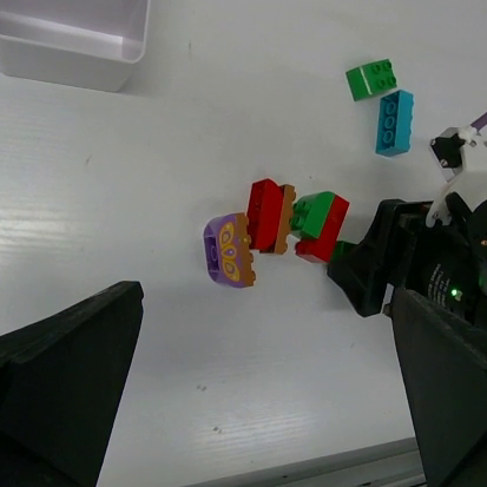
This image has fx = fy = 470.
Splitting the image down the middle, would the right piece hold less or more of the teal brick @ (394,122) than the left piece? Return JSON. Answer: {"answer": "more"}
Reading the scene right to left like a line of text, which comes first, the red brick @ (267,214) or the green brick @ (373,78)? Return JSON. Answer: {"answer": "the green brick"}
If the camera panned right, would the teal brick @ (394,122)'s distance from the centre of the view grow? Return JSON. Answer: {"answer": "no"}
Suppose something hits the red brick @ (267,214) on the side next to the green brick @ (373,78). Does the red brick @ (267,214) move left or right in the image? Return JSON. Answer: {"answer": "left"}
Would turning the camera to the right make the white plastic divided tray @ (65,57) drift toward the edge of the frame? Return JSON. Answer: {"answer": "yes"}
